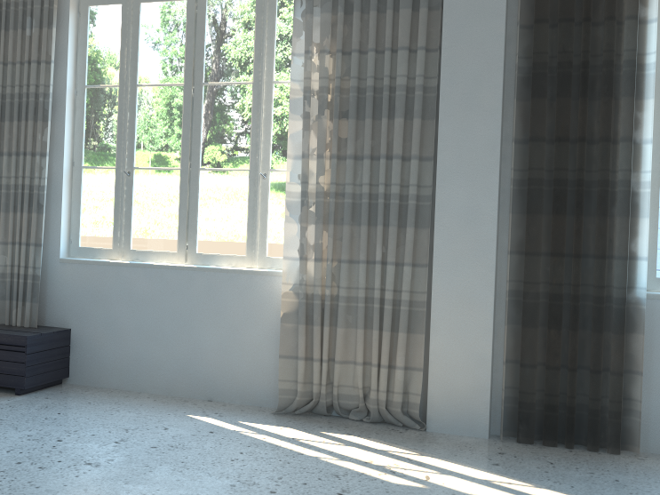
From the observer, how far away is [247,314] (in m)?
5.35

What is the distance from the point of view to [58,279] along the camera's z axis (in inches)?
228

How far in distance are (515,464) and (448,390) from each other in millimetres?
695

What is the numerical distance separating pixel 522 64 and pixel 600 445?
2301 millimetres

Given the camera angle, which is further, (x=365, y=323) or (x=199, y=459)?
(x=365, y=323)

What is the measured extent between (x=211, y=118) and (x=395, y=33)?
1.43m

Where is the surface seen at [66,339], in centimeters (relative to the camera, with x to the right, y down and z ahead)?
(-193, 67, 570)

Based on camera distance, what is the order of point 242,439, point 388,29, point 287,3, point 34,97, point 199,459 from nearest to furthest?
point 199,459
point 242,439
point 388,29
point 287,3
point 34,97

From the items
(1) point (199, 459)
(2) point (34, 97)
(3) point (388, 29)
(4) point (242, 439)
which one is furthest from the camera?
(2) point (34, 97)

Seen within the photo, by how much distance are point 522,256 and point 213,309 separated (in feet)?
6.87

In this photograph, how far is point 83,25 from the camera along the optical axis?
5.81 m

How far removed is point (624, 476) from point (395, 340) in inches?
59.0

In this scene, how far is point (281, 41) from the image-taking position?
537 centimetres

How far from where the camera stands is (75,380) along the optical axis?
574 cm

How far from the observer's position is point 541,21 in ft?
15.2

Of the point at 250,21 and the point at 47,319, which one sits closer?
the point at 250,21

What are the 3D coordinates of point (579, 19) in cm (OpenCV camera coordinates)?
(147, -135, 468)

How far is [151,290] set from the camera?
18.2 feet

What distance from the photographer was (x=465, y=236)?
4801 mm

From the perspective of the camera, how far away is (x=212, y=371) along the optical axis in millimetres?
5425

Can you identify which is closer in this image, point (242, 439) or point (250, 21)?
point (242, 439)

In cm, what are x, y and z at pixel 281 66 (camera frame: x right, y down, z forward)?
(-34, -124, 537)

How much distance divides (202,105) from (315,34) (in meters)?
0.98
